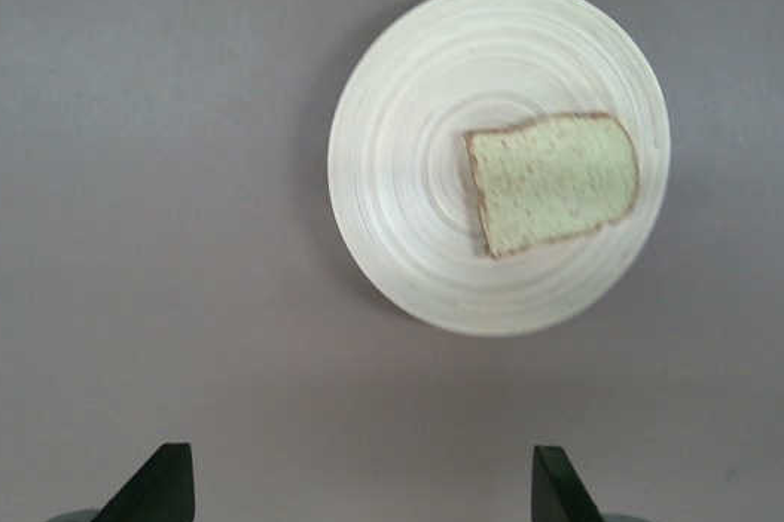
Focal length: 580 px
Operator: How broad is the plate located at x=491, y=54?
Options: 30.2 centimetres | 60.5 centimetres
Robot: 30.2 centimetres
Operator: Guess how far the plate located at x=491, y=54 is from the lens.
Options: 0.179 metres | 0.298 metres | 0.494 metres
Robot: 0.494 metres
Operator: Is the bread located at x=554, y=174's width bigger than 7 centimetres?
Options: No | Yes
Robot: Yes
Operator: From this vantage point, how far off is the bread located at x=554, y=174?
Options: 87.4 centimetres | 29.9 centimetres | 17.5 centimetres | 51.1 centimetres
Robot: 51.1 centimetres
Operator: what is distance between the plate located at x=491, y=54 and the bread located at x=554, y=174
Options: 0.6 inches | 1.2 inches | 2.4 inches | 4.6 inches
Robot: 4.6 inches
